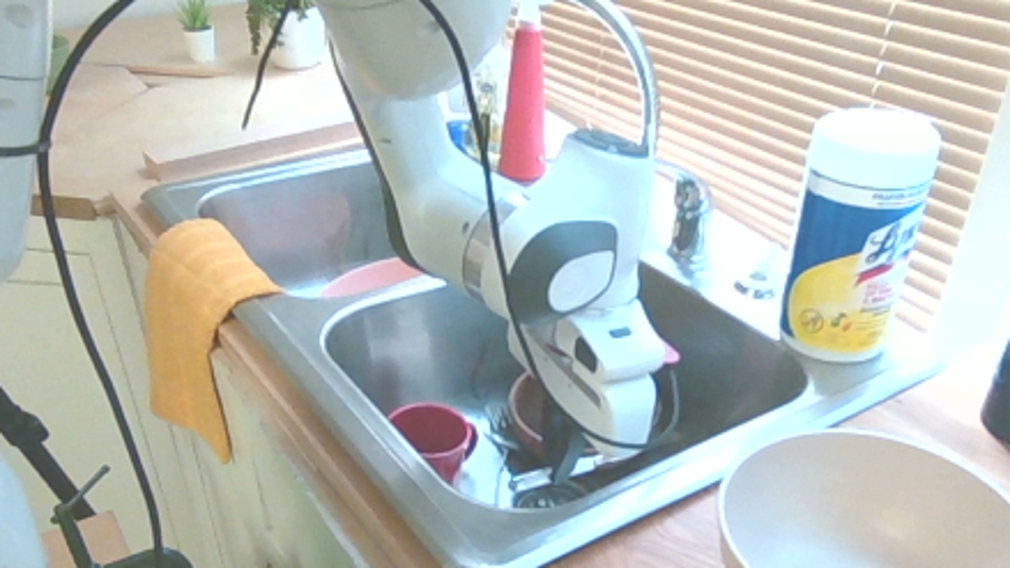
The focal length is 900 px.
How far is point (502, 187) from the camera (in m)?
0.688
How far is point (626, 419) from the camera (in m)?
0.759
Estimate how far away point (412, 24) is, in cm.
47.2
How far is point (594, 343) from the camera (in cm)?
74.2
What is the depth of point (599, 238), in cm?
67.1
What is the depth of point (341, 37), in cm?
50.0
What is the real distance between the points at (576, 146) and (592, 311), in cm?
13.6
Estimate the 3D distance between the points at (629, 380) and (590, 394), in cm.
4.8
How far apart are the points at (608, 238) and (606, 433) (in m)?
0.178
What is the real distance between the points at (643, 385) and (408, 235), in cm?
22.9
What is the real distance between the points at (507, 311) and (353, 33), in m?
0.241
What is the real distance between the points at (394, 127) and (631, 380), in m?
0.279
